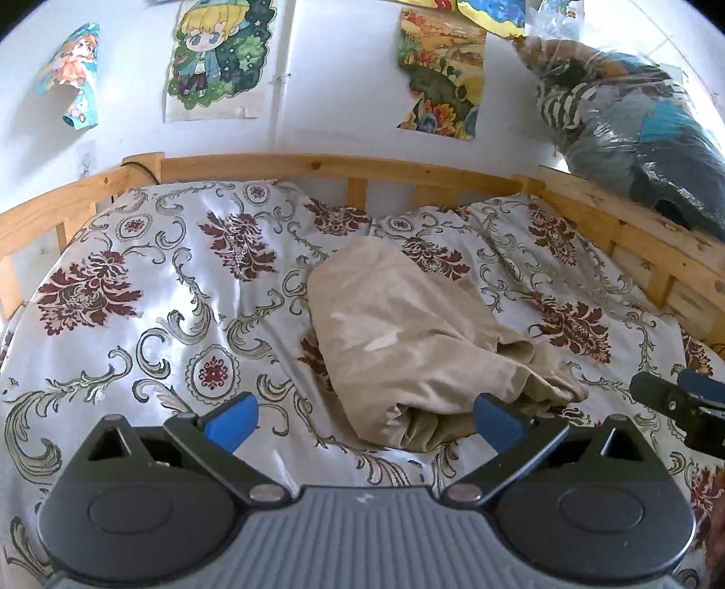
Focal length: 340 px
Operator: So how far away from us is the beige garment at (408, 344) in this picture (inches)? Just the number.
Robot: 14.0
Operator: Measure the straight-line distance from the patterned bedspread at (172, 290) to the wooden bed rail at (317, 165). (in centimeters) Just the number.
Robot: 49.4
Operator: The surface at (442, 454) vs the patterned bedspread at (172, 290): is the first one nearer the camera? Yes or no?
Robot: Yes
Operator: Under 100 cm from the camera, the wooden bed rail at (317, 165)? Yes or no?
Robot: Yes
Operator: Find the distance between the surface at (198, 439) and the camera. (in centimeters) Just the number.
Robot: 7.9
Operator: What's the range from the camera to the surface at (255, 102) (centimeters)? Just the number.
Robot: 67.8
